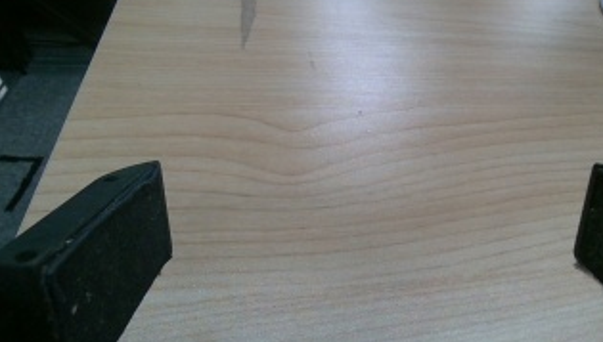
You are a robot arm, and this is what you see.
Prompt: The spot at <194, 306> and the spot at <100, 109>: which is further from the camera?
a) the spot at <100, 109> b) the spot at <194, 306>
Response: a)

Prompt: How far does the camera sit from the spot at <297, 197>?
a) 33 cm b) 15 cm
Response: b)

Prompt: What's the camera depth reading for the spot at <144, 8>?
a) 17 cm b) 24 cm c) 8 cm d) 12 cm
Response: b)

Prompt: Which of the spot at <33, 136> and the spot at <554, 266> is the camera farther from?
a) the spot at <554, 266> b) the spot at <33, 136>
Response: b)

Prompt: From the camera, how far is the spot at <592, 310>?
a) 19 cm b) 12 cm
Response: b)

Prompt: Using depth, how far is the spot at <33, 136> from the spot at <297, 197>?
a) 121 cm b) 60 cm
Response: a)

